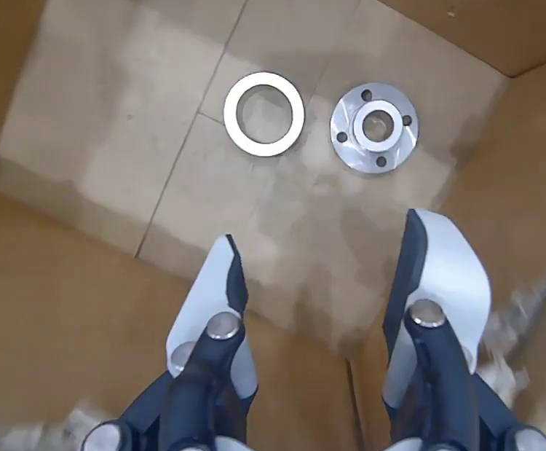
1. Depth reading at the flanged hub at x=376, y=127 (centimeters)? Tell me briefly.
The flanged hub at x=376, y=127 sits about 23.0 centimeters away.
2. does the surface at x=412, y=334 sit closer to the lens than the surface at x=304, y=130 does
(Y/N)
Y
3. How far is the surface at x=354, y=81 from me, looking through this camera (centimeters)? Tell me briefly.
Roughly 22.7 centimeters.
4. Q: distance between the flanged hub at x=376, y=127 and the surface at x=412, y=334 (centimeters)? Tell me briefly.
Around 18.1 centimeters, point to point.
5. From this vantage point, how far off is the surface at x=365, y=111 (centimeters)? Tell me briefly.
I'd estimate 22.3 centimeters.
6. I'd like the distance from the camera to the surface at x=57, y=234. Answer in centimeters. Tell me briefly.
I'd estimate 25.4 centimeters.
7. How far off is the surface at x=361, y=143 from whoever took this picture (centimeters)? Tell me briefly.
The depth is 22.7 centimeters.
